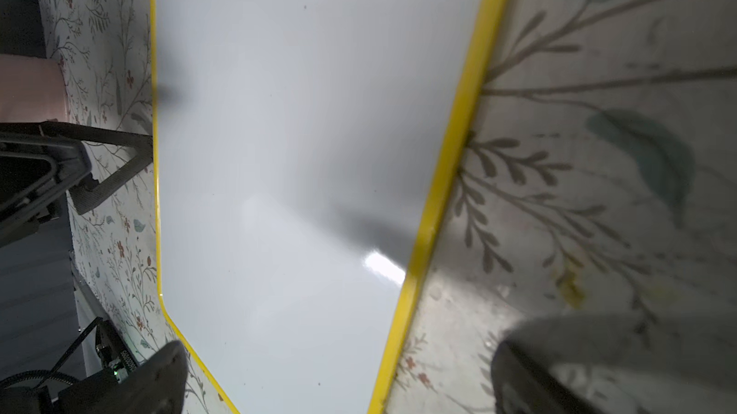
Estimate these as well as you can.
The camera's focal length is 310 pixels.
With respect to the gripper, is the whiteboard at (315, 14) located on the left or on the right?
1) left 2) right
1) left
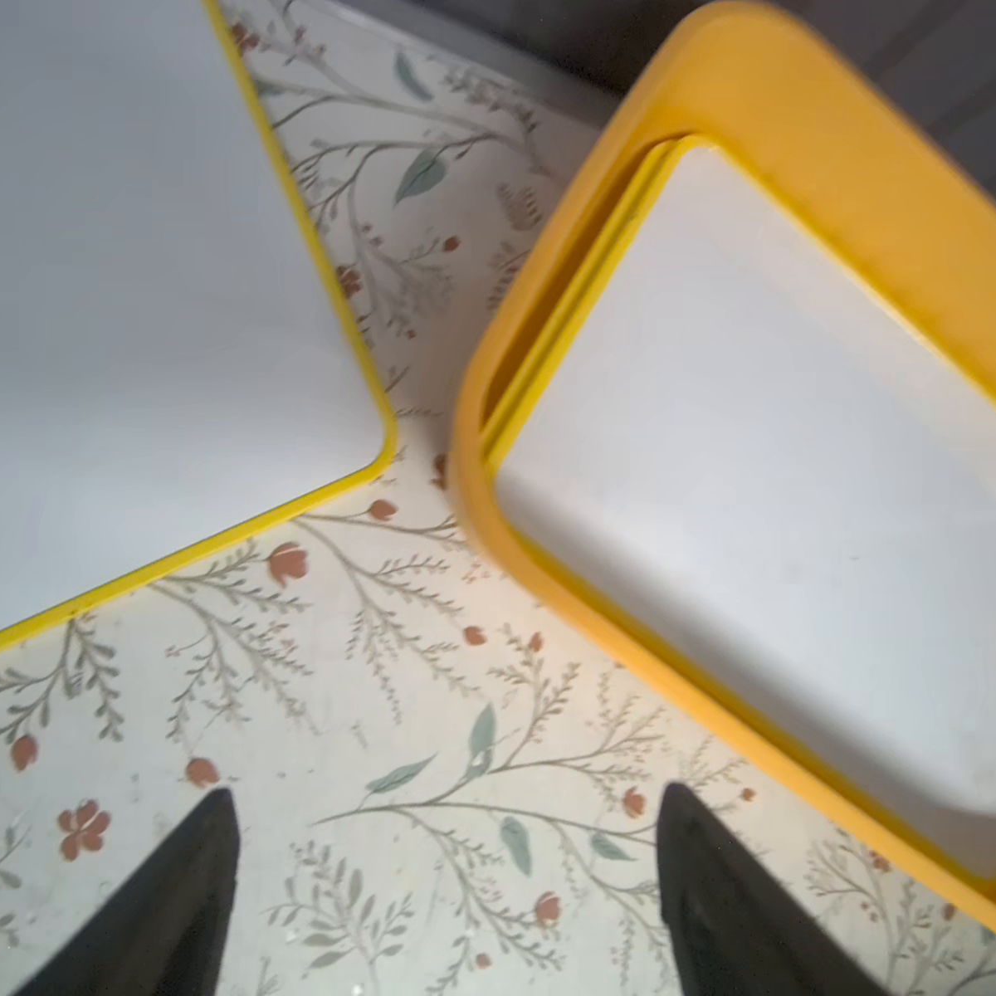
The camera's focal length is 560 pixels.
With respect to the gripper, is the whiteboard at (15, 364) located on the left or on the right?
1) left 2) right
1) left
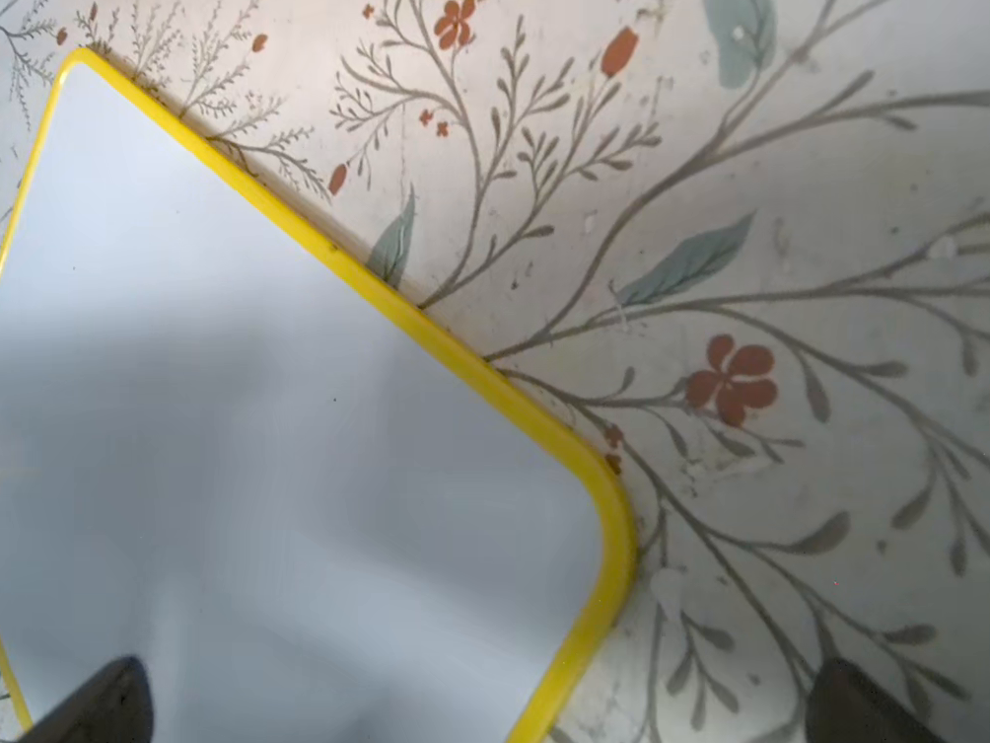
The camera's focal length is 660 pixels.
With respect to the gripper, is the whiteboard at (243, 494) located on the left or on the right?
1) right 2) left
2) left
